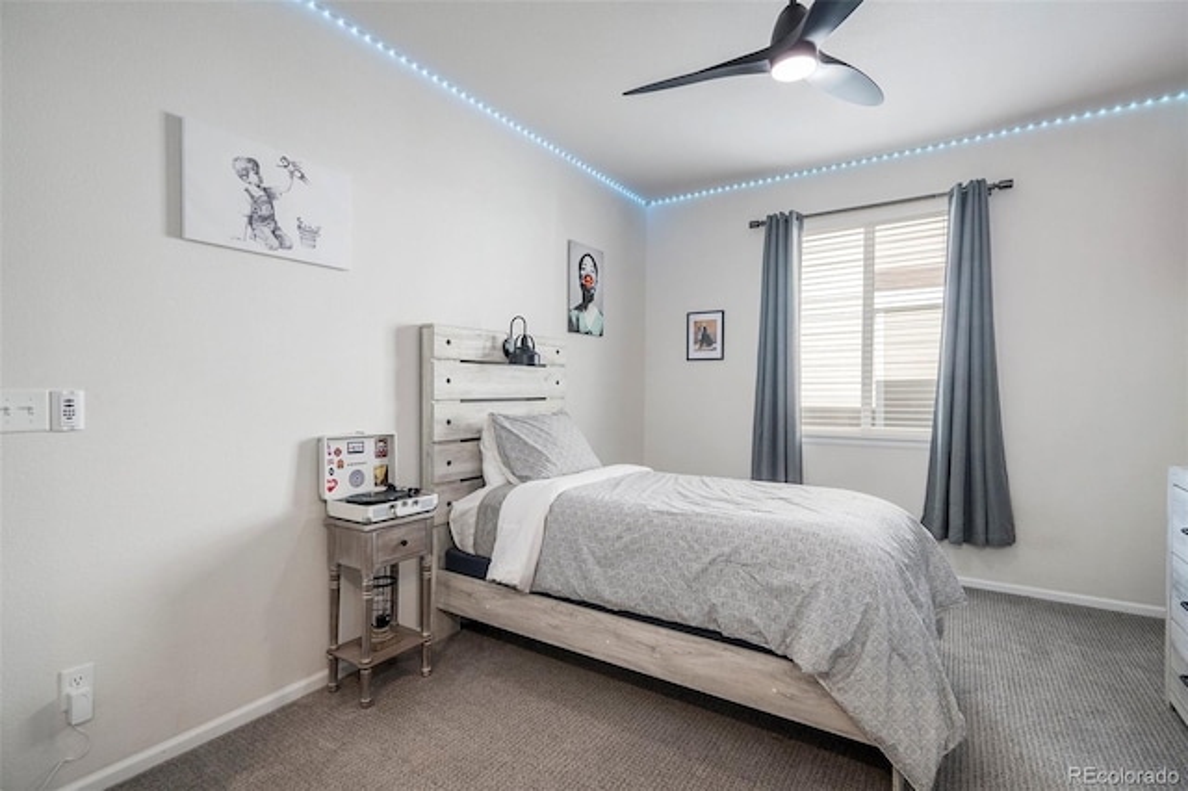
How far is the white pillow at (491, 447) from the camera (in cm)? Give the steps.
Edge pixels: (485, 415), (515, 484)
True span: about 37.8 cm
Span in pixels = sqrt((515 - 485)^2 + (484 - 415)^2) = 75 px
Focal length: about 570 px
Distance from the camera = focal length * true span / span in pixels = 570 * 37.8 / 75 = 287.3 cm
